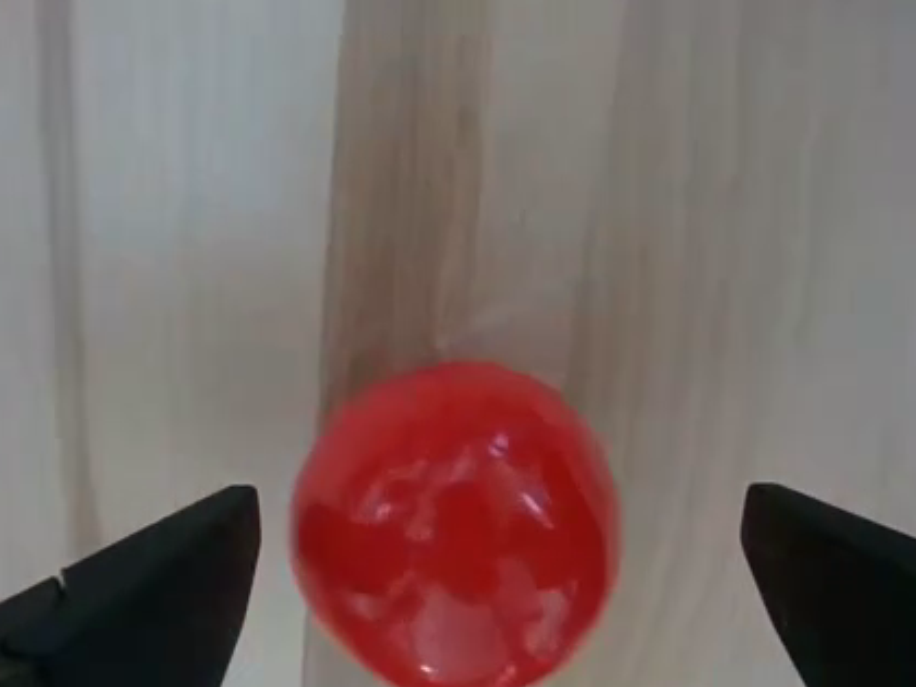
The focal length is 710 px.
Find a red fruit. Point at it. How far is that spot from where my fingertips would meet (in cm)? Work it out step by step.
Where the fingertips would meet: pixel (509, 522), depth ≈ 11.0 cm
Red fruit: pixel (454, 535), depth ≈ 9.4 cm
Ahead = object depth − fingertip depth = 9.4 − 11.0 = -1.6 cm
Right of the fingertips ≈ -0.9 cm
Down from the fingertips ≈ -0.1 cm
Straight-line distance = √(ahead² + right² + down²) = √((-1.6)² + (-0.9)² + (-0.1)²) = 1.8 cm
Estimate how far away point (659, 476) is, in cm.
14.1
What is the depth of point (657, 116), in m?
0.120
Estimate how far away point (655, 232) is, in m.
0.126
